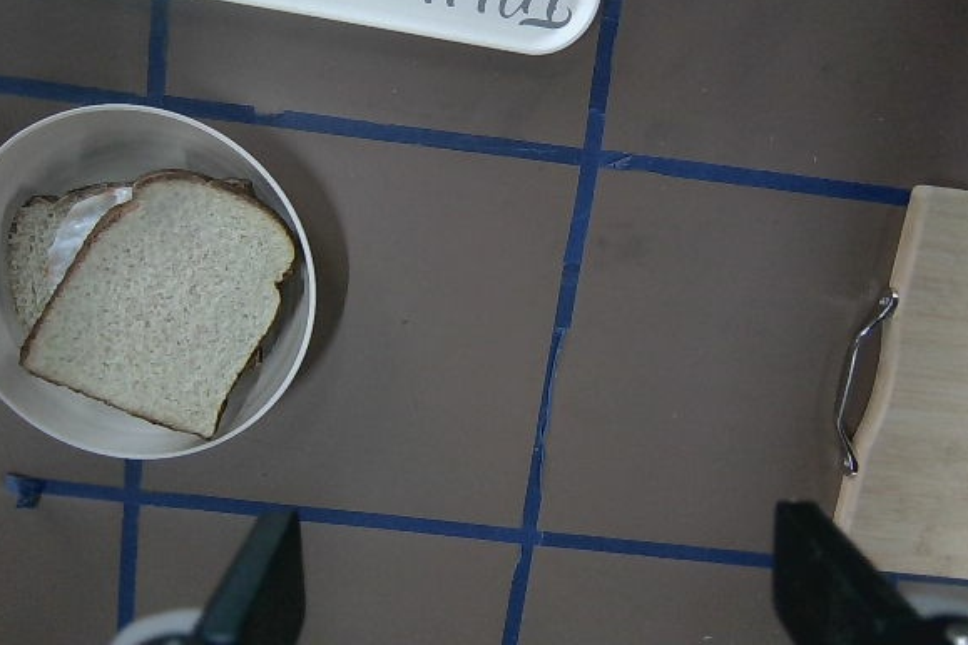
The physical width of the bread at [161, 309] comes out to 10.1 cm.
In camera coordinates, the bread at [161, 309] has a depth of 41.3 cm.
